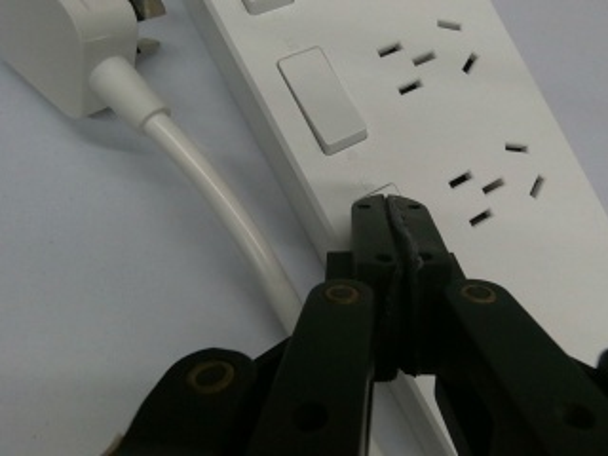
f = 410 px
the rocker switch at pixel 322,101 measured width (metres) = 0.013
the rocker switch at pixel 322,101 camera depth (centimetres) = 11.4
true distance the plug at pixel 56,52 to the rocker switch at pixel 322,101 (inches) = 2.6
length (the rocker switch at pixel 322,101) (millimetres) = 30
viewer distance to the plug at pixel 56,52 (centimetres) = 9.9
